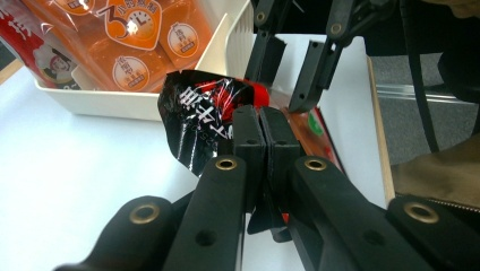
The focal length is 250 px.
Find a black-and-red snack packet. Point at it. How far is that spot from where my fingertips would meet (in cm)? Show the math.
Where the fingertips would meet: at (250, 125), depth ≈ 10.8 cm
Black-and-red snack packet: at (202, 95), depth ≈ 11.6 cm
Ahead = object depth - fingertip depth = 11.6 - 10.8 = 0.8 cm
Right of the fingertips ≈ -2.2 cm
Down from the fingertips ≈ -1.4 cm
Total distance = sqrt(ahead^2 + right^2 + down^2) = sqrt(0.8^2 + (-2.2)^2 + (-1.4)^2) = 2.7 cm
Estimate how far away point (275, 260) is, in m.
0.18
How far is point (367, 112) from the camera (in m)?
0.26
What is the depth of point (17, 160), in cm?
26.9
